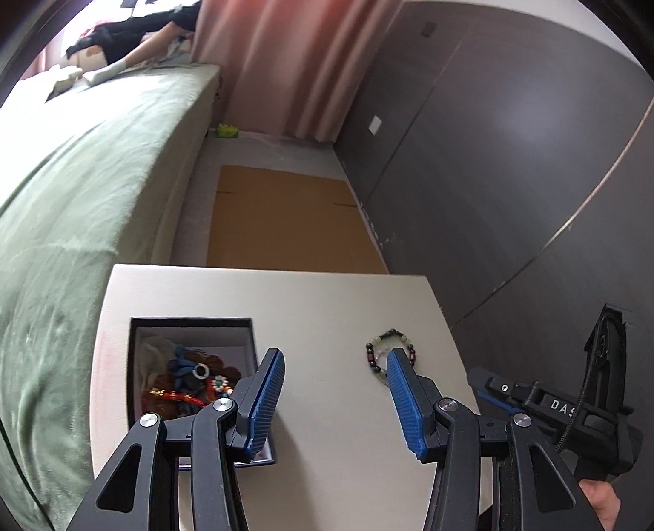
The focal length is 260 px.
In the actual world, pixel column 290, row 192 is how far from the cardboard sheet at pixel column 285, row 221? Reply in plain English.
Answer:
The distance from pixel column 290, row 192 to the cardboard sheet at pixel column 285, row 221 is 209mm.
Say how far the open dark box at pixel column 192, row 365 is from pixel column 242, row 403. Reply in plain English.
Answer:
distance from the open dark box at pixel column 192, row 365 to pixel column 242, row 403 is roughly 128mm
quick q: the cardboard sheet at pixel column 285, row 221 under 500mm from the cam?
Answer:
No.
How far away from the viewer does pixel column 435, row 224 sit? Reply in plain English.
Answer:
From the viewpoint of this photo, pixel column 435, row 224 is 809mm away.
